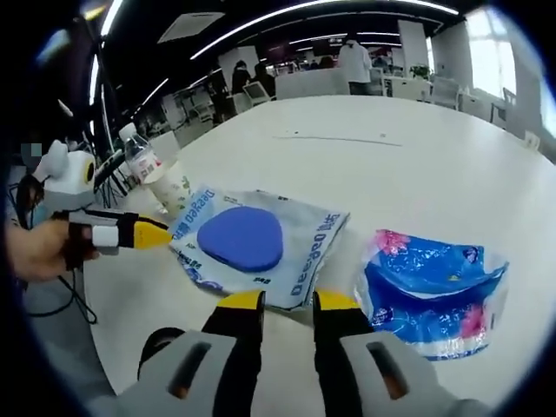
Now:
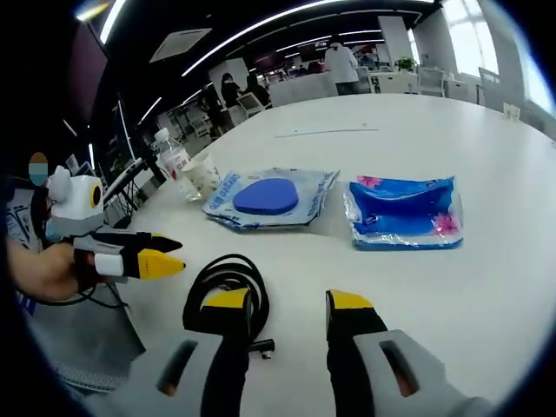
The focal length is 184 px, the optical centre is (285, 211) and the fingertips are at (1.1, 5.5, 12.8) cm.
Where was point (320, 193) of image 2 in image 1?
[315, 258]
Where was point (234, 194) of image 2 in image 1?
[203, 222]
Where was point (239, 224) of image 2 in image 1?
[198, 277]
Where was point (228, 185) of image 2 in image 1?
[196, 206]
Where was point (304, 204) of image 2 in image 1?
[290, 268]
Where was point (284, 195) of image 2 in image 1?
[264, 241]
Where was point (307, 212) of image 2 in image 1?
[292, 288]
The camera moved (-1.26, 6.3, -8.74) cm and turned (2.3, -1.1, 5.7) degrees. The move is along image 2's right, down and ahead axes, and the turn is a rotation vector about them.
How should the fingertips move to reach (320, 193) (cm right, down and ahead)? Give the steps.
In image 1: (315, 258)
Lens distortion: small
Corrected for the turn = (315, 258) rotated by (-2.3, 1.1, -5.7) degrees = (324, 263)
Parallax in y = 263 - 193 = 70 px
Pixels from centre = 263 - 211 = 52 px
Depth = (focal length * move down - pixels from centre * move ahead) / parallax = (184 * 6.3 - 52 * (-8.74)) / 70 = (1159.2 - (-454.48)) / 70 = 1613.68 / 70 = 23.1 cm
Right of the camera = (x - centre x) * depth / focal length = (320 - 285) * 23.1 / 184 = 4.4 cm
Down from the camera = (y - centre y) * depth / focal length = (193 - 211) * 23.1 / 184 = -2.3 cm
From the fingertips = (right, down, depth) - fingertips = (4.4, -2.3, 23.1) - (1.1, 5.5, 12.8) = (3.3, -7.8, 10.3) cm
Is that point where the fingertips would close? no
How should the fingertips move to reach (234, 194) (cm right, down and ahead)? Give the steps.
In image 1: (203, 222)
Lens distortion: small
Corrected for the turn = (203, 222) rotated by (-2.3, 1.1, -5.7) degrees = (209, 237)
Parallax in y = 237 - 194 = 43 px
Pixels from centre = 237 - 211 = 26 px
Depth = (focal length * move down - pixels from centre * move ahead) / parallax = (184 * 6.3 - 26 * (-8.74)) / 43 = (1159.2 - (-227.24)) / 43 = 1386.44 / 43 = 32.2 cm
Right of the camera ~ -9.3 cm
Down from the camera ~ -3.1 cm
From the fingertips = (right, down, depth) - fingertips = (-9.3, -3.1, 32.2) - (1.1, 5.5, 12.8) = (-10.4, -8.6, 19.4) cm
Is that point where the fingertips would close? no
